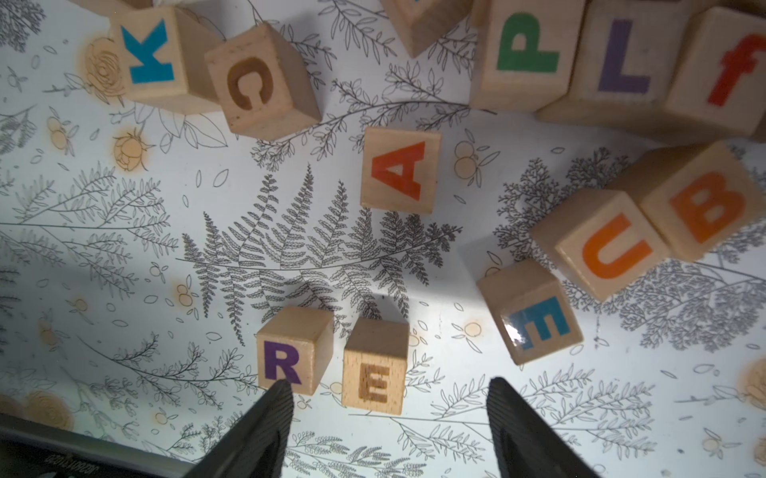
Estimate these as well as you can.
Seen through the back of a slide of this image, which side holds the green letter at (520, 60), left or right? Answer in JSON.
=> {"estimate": "left"}
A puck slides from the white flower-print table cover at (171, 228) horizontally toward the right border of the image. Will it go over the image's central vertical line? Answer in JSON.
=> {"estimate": "yes"}
